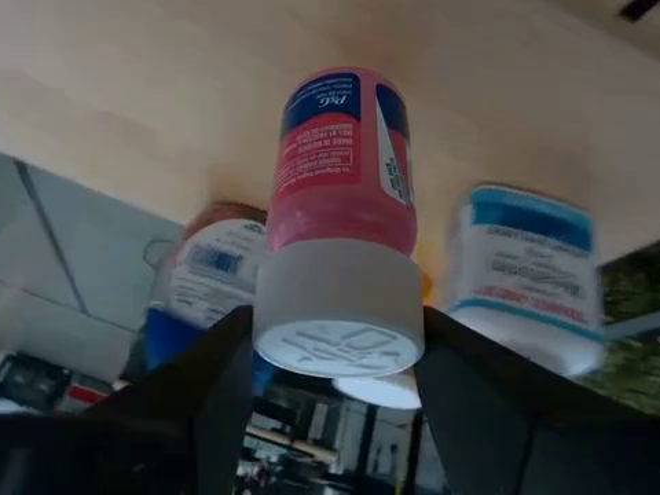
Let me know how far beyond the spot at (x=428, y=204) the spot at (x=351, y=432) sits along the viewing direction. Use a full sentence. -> With the spot at (x=428, y=204) set to zero depth, the spot at (x=351, y=432) sits at 2598 mm.
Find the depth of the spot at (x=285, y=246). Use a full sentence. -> The spot at (x=285, y=246) lies at roughly 98 mm from the camera.
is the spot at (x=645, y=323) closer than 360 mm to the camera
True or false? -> true
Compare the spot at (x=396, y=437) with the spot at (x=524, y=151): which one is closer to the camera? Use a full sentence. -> Of the spot at (x=396, y=437) and the spot at (x=524, y=151), the shallower in depth is the spot at (x=524, y=151).
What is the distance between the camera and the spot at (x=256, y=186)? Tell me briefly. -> The depth of the spot at (x=256, y=186) is 209 mm.
